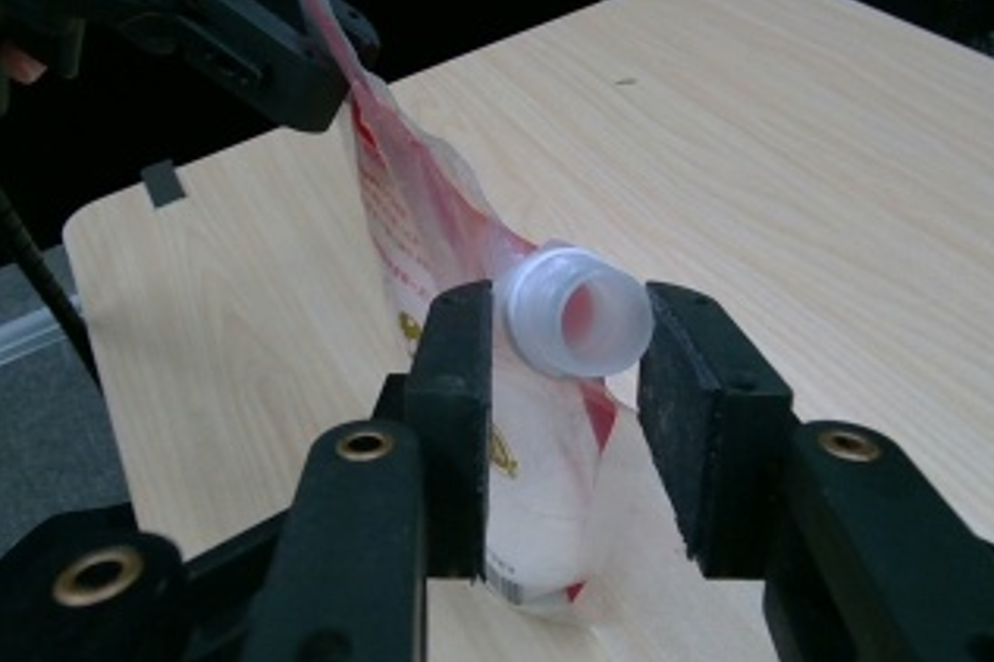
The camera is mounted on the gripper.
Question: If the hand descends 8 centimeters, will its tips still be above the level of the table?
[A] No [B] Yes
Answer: B

